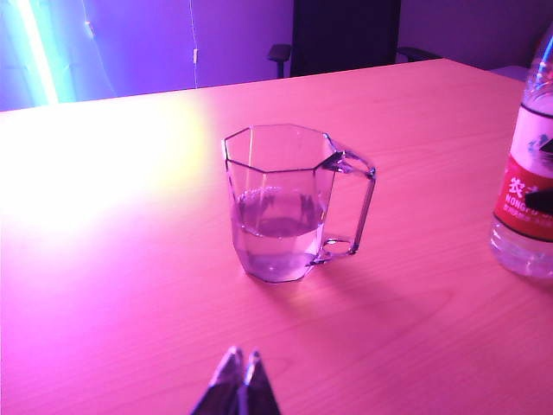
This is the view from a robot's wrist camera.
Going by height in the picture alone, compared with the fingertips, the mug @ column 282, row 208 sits higher.
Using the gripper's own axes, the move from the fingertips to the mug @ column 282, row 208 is 6 millimetres right, 49 millimetres down and 167 millimetres forward.
